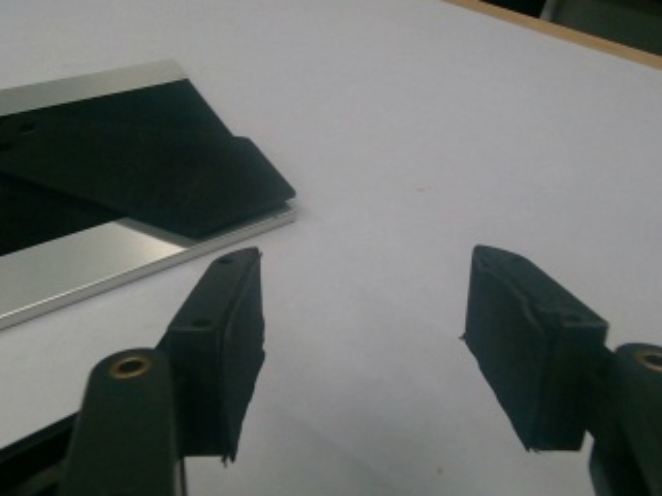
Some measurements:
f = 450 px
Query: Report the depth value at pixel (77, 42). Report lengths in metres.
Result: It's roughly 0.29 m from the lens.
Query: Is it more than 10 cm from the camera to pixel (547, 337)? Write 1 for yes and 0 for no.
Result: 0
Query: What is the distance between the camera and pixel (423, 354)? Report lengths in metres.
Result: About 0.16 m from the camera.
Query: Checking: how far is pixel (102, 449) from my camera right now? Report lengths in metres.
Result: Around 0.05 m.
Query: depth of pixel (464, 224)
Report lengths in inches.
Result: Maybe 8 in.
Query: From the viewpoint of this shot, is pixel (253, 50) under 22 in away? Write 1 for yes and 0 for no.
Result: 1
